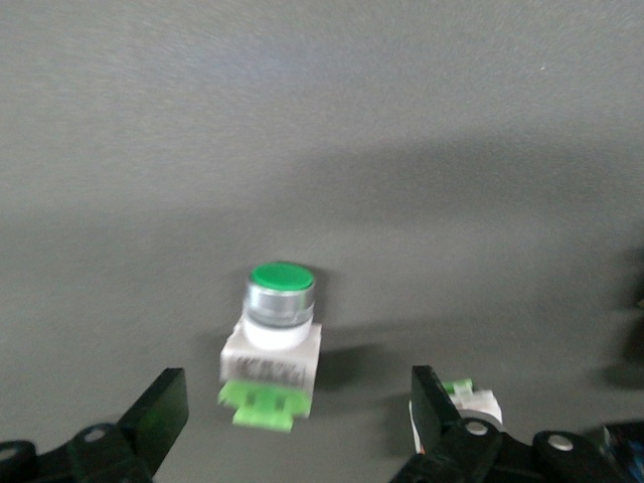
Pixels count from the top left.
Operator: in gripper-cam coordinates, is the green-capped white button at (277, 336) an up move or a down move?
Robot: Up.
Operator: Guess how far the green-capped white button at (277, 336) is from the lens. No need to be exact. Say it as you would aloud.
Robot: Six inches.
